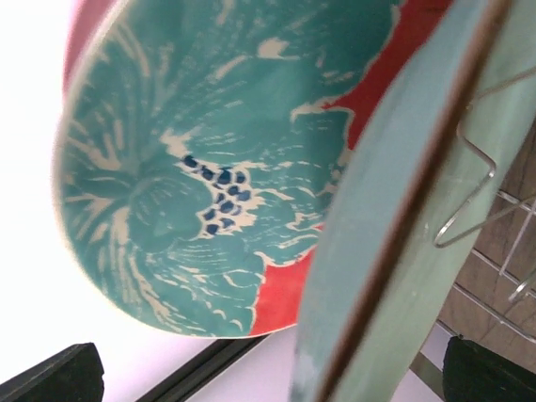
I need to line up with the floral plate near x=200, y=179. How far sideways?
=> For the floral plate near x=200, y=179: 2.9 cm to the left.
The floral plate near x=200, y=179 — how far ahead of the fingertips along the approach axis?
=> Around 7.2 cm to go.
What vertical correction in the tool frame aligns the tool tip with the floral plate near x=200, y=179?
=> Jog 2.7 cm up.
